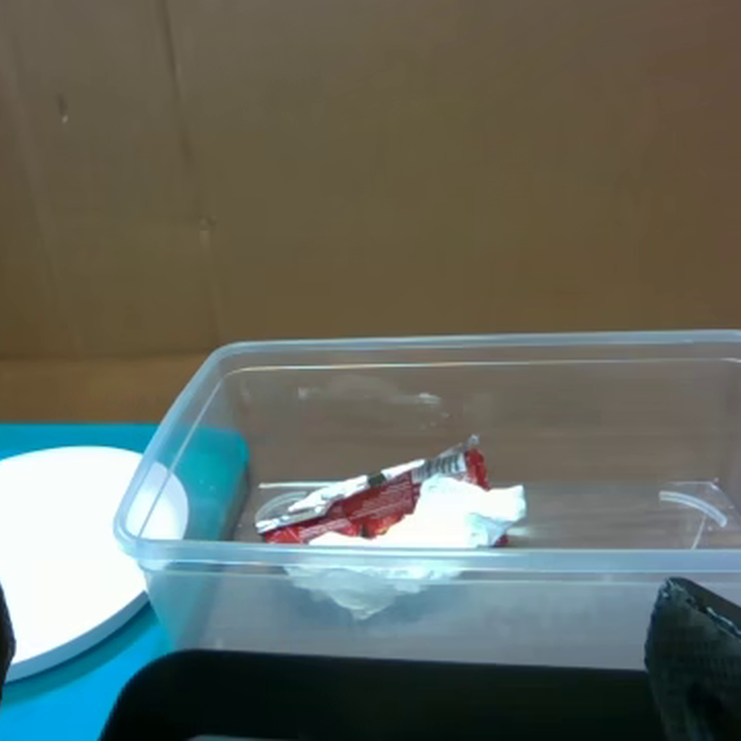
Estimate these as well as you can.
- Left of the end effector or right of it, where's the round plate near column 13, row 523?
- I'm going with left.
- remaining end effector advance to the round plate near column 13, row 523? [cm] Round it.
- Roughly 26 centimeters ahead of the tips.
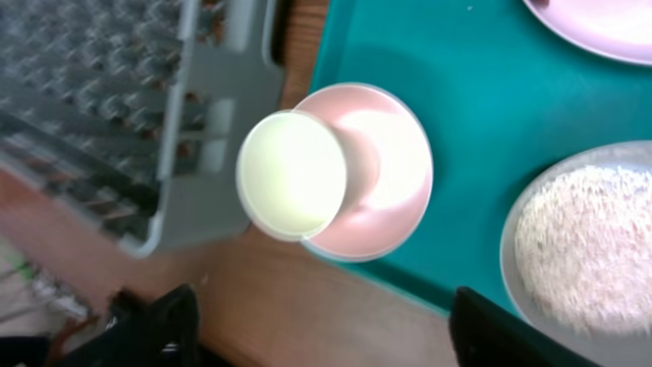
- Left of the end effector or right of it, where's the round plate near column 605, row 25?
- I'm going with right.
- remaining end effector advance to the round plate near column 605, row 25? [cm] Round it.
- Roughly 14 centimeters ahead of the tips.
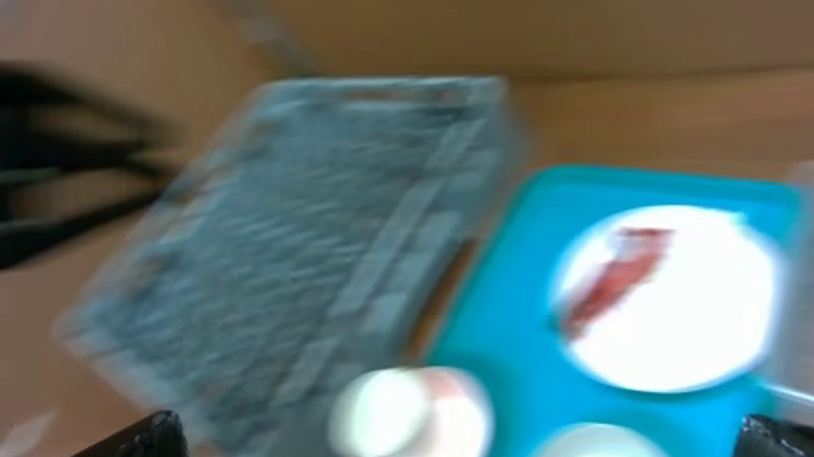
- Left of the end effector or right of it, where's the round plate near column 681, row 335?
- I'm going with right.
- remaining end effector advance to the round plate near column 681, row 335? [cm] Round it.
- Roughly 33 centimeters ahead of the tips.
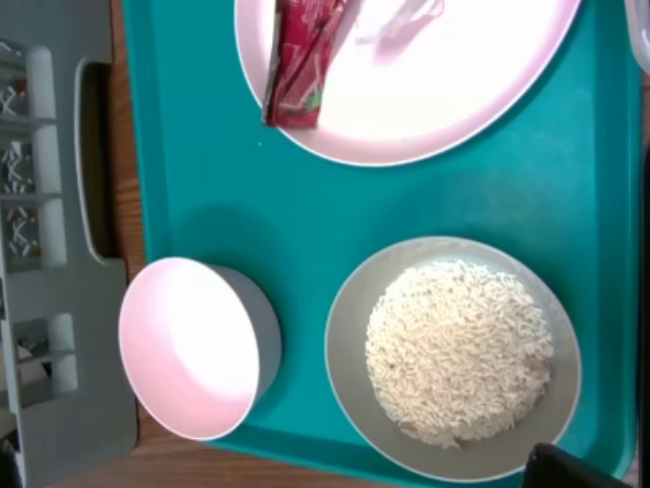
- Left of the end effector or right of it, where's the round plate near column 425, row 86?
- I'm going with right.
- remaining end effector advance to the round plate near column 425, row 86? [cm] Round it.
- Roughly 22 centimeters ahead of the tips.
